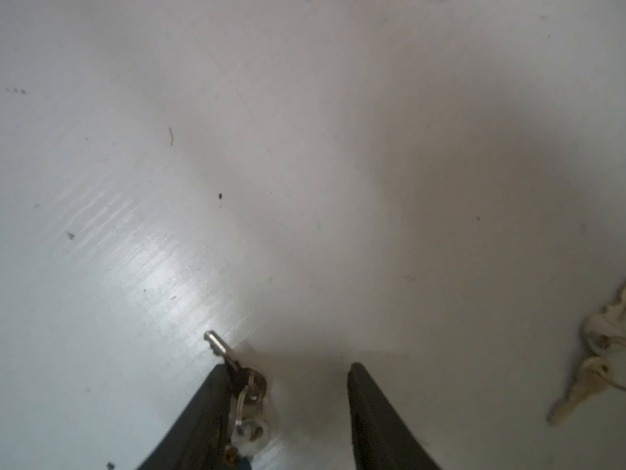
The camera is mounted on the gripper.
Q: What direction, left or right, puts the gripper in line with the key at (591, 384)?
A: right
